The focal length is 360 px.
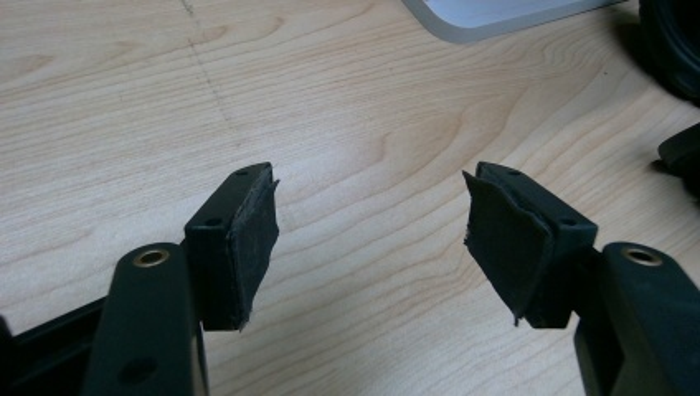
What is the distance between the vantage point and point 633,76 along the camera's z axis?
255 millimetres

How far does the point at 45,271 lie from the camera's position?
0.402 ft

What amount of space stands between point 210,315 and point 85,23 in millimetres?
181

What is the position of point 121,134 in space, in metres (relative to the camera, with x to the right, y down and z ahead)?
(-0.098, -0.027, 0.153)

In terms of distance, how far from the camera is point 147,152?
0.151 meters

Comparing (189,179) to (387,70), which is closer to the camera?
(189,179)

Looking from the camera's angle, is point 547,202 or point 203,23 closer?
point 547,202

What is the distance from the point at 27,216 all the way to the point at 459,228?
173 mm

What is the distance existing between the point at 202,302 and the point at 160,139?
0.342 ft

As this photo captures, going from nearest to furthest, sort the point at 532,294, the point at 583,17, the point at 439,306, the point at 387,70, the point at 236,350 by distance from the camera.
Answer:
1. the point at 532,294
2. the point at 236,350
3. the point at 439,306
4. the point at 387,70
5. the point at 583,17

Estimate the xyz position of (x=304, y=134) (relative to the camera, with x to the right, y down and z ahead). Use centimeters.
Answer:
(-2.1, -3.0, 17.2)

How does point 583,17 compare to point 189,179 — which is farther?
point 583,17

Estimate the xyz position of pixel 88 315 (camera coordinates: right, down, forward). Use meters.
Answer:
(-0.050, 0.023, 0.067)

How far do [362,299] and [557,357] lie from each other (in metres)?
0.084

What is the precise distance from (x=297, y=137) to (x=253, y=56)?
0.057 m

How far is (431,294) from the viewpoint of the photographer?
147mm

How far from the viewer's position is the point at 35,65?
0.526ft

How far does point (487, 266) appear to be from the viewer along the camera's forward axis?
0.097 m

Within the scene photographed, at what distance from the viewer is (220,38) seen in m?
0.191

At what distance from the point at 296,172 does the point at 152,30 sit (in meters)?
0.111

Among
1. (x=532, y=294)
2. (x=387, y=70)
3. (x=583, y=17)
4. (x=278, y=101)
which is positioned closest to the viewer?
(x=532, y=294)

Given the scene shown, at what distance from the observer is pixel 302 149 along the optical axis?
16.8 centimetres

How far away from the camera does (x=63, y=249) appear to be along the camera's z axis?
127mm
